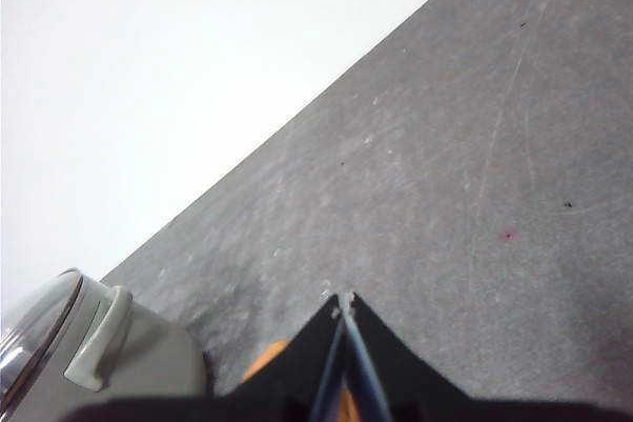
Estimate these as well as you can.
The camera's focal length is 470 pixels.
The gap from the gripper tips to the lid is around 43cm.
